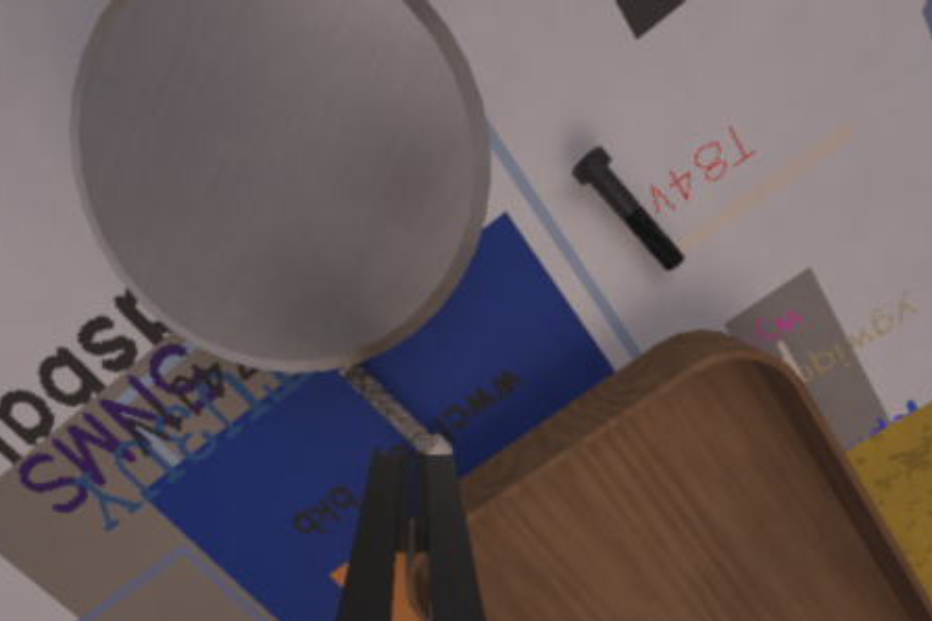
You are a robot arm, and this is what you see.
Query: Distance between end-effector fingertips and the tray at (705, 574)? In inches, please. A rough figure will do. Write numbers in words.
Result: Five inches.
Query: Distance between end-effector fingertips and the can? In inches, please. A rough figure will do. Write numbers in words.
Result: Three inches.
Query: Distance between end-effector fingertips and the bolt at (626, 207)? In inches, please. A rough figure will do. Write numbers in words.
Result: Three inches.
Query: Distance between end-effector fingertips and the surface at (280, 394)? In inches, please. A rough figure will do. Write numbers in words.
Result: Two inches.
Query: Distance between end-effector fingertips and the surface at (589, 80)? In inches, please. A rough figure will do. Write numbers in words.
Result: Four inches.
Query: Is the bolt at (395, 411) less than 3 inches from where the fingers end?
Result: Yep.
